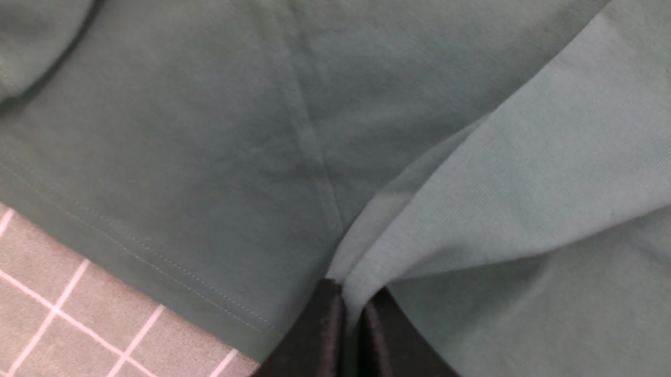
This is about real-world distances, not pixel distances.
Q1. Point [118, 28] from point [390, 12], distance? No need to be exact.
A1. 4 inches

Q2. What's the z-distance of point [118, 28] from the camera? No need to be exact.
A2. 7 inches

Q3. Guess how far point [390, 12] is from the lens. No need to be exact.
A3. 7 inches

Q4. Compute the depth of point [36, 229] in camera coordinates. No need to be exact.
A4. 8 inches

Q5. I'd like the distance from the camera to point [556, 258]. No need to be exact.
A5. 8 inches

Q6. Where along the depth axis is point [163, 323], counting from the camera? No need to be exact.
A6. 9 inches

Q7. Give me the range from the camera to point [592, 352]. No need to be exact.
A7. 8 inches

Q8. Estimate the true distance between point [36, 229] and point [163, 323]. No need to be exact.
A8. 3 inches

